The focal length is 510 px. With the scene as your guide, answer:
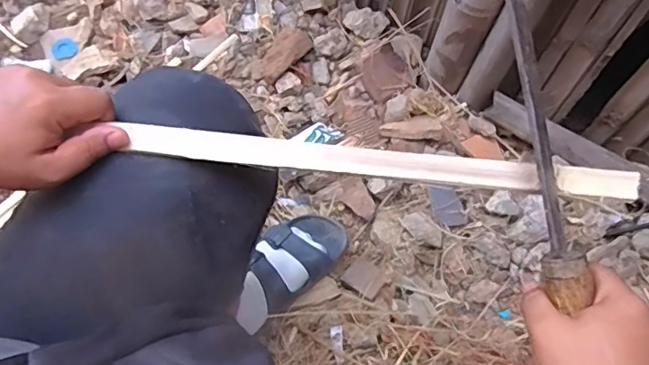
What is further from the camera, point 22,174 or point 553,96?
point 553,96

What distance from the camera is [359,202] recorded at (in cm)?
80.8

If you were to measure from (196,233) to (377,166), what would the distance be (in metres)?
0.157

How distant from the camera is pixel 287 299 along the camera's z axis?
2.391 feet

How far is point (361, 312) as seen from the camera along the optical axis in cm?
73.4

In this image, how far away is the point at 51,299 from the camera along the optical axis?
391 millimetres

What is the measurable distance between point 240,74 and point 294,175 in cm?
21.8

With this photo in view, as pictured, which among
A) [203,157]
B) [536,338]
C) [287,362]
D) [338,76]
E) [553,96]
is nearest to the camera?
[536,338]

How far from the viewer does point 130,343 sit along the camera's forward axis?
31.7cm

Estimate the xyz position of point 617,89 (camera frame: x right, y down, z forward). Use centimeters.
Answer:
(41.4, -13.2, 73.8)

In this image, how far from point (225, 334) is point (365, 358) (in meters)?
0.358

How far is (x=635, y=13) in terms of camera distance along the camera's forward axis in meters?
0.636

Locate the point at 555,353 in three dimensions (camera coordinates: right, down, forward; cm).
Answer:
(15.2, 11.3, 34.8)

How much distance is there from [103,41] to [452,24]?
60.2cm

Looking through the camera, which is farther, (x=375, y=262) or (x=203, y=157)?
(x=375, y=262)

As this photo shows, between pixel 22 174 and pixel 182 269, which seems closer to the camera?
pixel 22 174

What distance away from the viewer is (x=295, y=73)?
2.869 feet

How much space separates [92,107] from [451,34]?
1.807 feet

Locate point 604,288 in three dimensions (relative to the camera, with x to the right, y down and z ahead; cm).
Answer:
(19.5, 7.4, 36.7)

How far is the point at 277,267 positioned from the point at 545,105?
480 millimetres

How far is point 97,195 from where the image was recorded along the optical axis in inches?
15.64

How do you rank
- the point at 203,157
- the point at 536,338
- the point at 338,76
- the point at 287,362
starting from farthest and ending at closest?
1. the point at 338,76
2. the point at 287,362
3. the point at 203,157
4. the point at 536,338

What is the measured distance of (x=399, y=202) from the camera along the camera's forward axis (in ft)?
2.719
